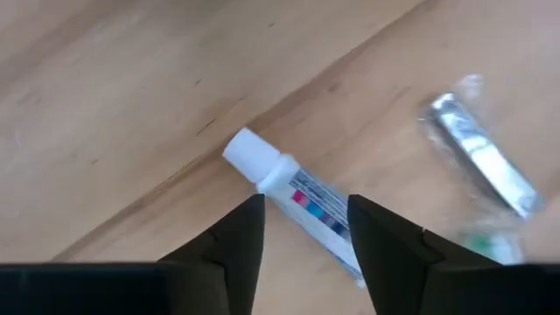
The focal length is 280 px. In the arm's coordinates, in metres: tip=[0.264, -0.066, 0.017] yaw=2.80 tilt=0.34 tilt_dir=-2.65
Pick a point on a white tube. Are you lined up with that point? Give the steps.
White tube: pixel (301, 197)
Going straight down, the gripper lands at: (303, 205)
Offset right in the image ≈ -0.001 m
Offset up in the image ≈ 0.003 m
Image right, in the arm's axes = (cos(yaw), sin(yaw)) = (cos(2.80), sin(2.80)) = (-0.942, 0.335)
Image up, in the arm's axes = (-sin(yaw), cos(yaw)) = (-0.335, -0.942)
Move = offset right × image right + offset up × image up = -0.001 × (-0.942, 0.335) + 0.003 × (-0.335, -0.942) = (0.000, -0.003) m
New position = tip + move = (0.264, -0.066) + (0.000, -0.003) = (0.264, -0.069) m
Distance to move = √(0.000² + (-0.003)²) = 0.003 m
Lined up (within 0.02 m)? 0.003 < 0.02, so yes
